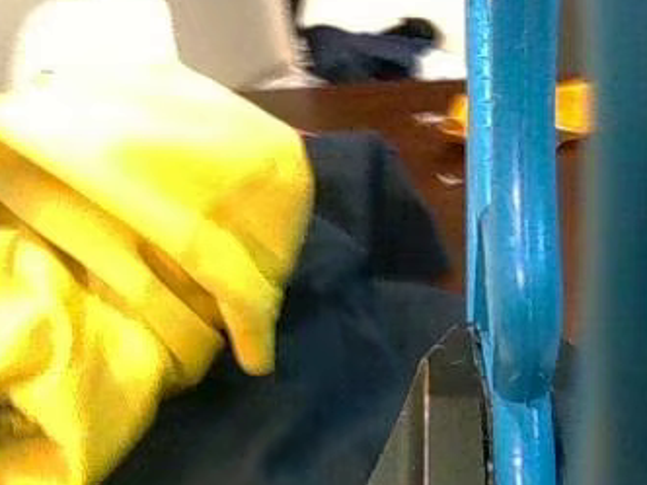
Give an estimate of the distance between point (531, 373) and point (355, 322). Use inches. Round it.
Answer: 9 in
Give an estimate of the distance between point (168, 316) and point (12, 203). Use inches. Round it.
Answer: 2 in
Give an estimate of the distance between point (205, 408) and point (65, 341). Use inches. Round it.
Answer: 2 in
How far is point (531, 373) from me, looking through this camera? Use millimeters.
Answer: 72 mm
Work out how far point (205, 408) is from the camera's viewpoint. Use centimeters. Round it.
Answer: 28 cm
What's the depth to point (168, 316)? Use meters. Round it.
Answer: 0.27 m
